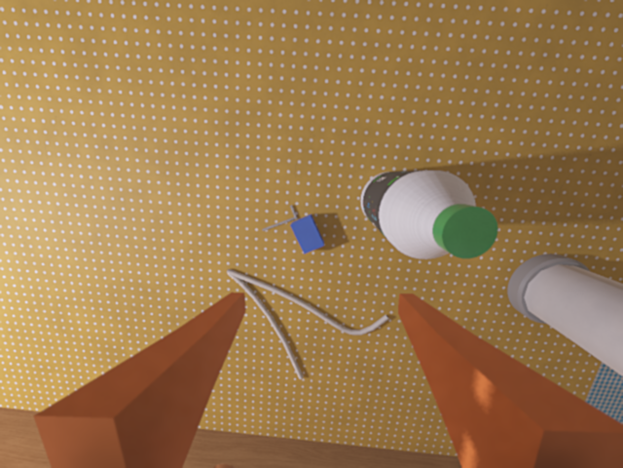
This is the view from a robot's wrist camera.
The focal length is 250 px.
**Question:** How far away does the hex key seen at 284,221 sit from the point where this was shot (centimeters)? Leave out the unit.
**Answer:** 32.0

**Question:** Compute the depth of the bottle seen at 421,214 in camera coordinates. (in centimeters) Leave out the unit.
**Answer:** 16.2

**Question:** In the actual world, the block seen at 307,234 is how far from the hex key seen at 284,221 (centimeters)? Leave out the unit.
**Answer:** 3.6

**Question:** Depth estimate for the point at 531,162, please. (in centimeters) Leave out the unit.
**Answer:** 29.1

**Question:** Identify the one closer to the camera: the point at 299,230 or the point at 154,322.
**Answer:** point at 299,230

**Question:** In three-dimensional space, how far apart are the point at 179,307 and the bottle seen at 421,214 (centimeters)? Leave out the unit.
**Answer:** 35.4

